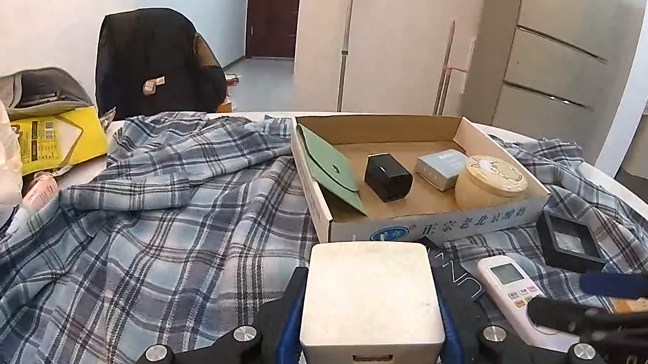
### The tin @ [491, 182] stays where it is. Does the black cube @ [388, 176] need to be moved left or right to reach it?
right

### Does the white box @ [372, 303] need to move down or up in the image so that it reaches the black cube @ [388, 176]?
up

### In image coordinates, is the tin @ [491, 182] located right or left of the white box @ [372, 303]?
right

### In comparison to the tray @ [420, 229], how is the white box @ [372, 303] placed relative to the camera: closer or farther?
closer

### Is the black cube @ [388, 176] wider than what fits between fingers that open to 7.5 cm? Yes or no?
no

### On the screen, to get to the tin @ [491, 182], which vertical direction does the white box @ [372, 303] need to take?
up

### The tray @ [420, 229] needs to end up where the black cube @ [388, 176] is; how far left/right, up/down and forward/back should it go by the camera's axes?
left by 2.2 cm; up by 4.4 cm; forward by 4.7 cm

